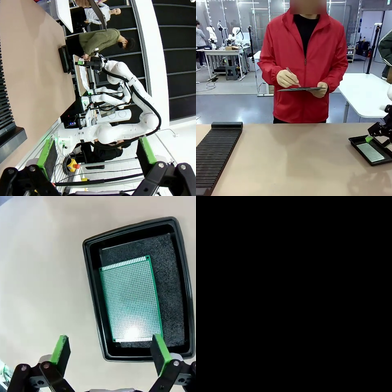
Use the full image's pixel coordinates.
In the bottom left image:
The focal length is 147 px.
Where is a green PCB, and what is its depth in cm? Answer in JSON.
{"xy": [133, 300], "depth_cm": 21.0}
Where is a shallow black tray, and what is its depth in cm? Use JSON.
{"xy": [90, 249], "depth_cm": 21.1}
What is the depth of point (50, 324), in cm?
29.4
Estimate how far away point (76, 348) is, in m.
0.27
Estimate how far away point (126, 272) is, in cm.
21.0
